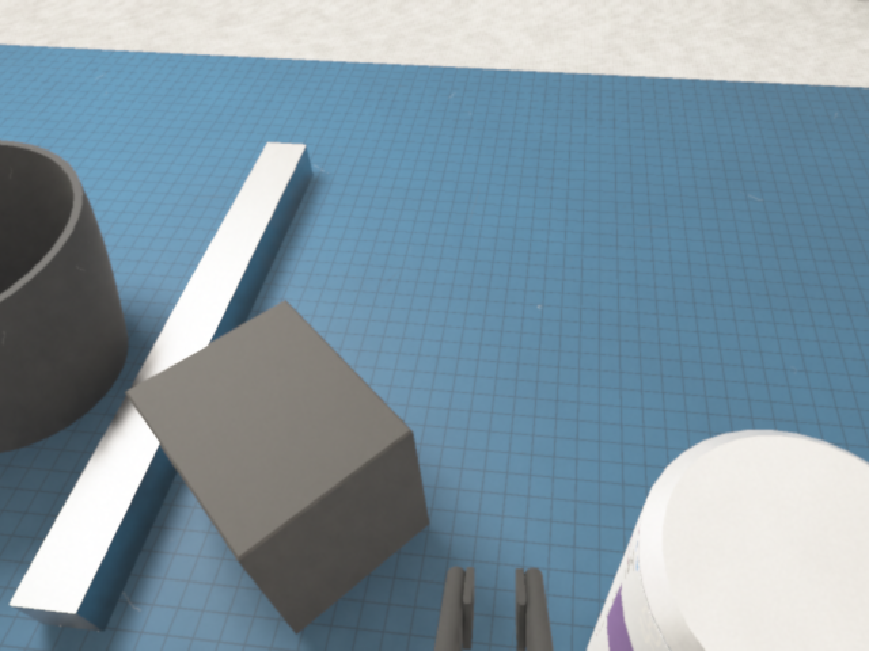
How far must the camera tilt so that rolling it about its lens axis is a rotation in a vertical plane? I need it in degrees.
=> 50
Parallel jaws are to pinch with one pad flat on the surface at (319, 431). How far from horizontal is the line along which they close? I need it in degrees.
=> 90
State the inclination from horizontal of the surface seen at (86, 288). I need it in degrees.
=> 81
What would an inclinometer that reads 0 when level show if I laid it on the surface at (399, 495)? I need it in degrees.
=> 90
